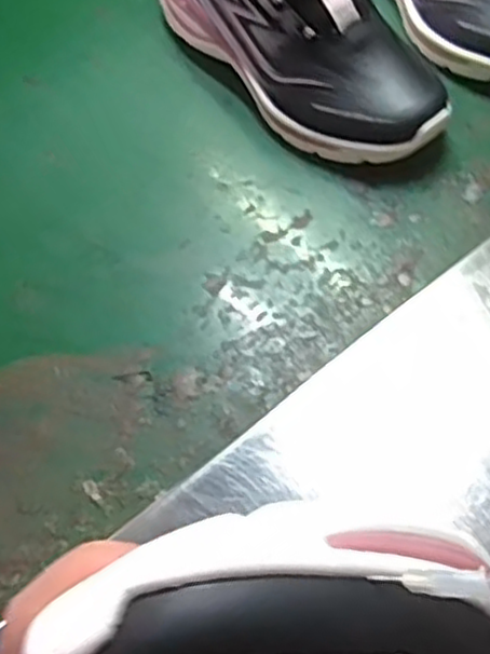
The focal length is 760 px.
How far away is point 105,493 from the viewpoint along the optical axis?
1.365 ft

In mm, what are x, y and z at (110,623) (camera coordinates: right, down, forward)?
(-27, 60, 157)

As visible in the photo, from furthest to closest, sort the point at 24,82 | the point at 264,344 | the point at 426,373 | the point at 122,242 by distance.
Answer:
the point at 24,82, the point at 122,242, the point at 264,344, the point at 426,373

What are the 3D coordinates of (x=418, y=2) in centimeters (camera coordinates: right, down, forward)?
(12.2, -22.8, 52.7)

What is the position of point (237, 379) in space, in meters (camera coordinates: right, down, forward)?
(-0.004, 0.030, 0.442)

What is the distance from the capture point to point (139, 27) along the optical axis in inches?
22.57

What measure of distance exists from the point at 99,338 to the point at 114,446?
7.0 cm

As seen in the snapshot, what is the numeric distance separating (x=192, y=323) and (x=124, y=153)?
0.145 m

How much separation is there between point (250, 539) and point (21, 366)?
0.316 meters

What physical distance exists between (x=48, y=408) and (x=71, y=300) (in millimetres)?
72

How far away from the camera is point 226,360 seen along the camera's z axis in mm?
448

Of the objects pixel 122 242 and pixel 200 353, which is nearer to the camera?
pixel 200 353

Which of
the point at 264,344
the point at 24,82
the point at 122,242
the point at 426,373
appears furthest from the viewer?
the point at 24,82

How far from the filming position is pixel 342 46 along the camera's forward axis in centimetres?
47.4

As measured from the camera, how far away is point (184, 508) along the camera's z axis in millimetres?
381

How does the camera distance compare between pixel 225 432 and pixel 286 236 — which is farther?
pixel 286 236

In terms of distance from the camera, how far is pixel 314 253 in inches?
18.80

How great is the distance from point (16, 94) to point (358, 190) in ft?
0.851

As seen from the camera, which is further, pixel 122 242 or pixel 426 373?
pixel 122 242

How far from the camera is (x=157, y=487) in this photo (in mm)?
418

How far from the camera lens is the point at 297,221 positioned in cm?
49.0

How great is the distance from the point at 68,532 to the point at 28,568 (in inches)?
1.02

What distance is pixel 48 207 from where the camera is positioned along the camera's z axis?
1.678 ft
